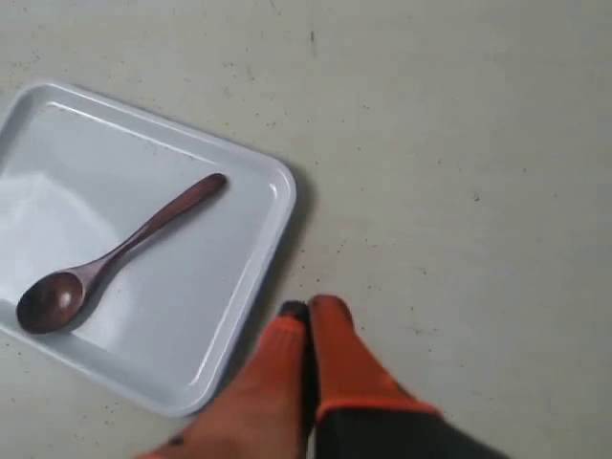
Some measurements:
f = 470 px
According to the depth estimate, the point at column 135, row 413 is 0.34 m from the camera.
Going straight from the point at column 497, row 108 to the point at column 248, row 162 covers 0.19 m.
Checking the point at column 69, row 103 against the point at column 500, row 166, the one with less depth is the point at column 500, row 166.
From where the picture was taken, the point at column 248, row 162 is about 0.36 m away.
